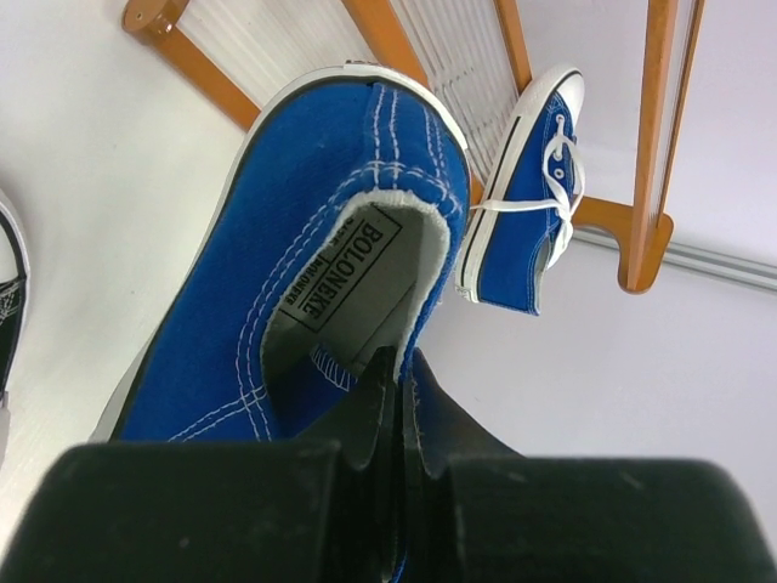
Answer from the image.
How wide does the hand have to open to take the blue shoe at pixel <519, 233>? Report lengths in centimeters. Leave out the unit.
8.2
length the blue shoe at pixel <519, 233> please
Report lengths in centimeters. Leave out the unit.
23.3
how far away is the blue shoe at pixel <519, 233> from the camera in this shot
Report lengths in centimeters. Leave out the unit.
41.9
